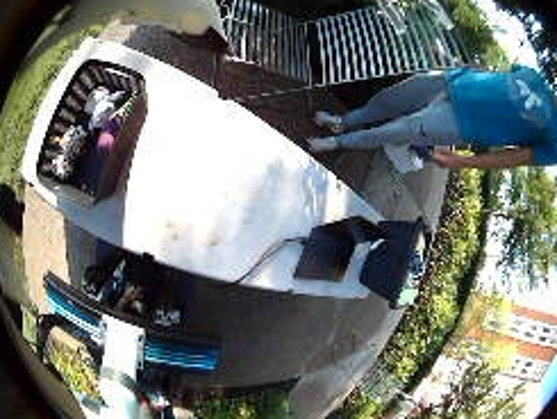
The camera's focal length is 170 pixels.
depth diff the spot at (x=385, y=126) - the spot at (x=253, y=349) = -53.0 cm
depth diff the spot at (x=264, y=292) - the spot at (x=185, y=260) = 72.3 cm
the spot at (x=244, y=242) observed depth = 62.0 cm
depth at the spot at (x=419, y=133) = 57.3 cm
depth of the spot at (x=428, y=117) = 51.2 cm
